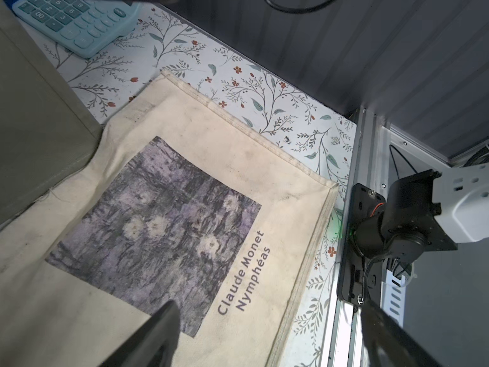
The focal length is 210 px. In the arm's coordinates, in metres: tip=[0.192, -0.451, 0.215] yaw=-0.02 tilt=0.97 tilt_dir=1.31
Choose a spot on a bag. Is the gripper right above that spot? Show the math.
Bag: at (162, 215)
Going straight down, the gripper lands at: (216, 307)
Offset right in the image ≈ -0.083 m
Offset up in the image ≈ 0.102 m
Image right, in the arm's axes = (cos(yaw), sin(yaw)) = (cos(-0.02), sin(-0.02)) = (1.000, -0.020)
Image up, in the arm's axes = (-sin(yaw), cos(yaw)) = (0.020, 1.000)
Move = offset right × image right + offset up × image up = -0.083 × (1.000, -0.020) + 0.102 × (0.020, 1.000) = (-0.081, 0.104) m
Target = tip + move = (0.192, -0.451) + (-0.081, 0.104) = (0.111, -0.347) m
Distance to move = √((-0.081)² + 0.104²) = 0.132 m
Lined up (within 0.02 m)? 0.132 ≥ 0.02, so no
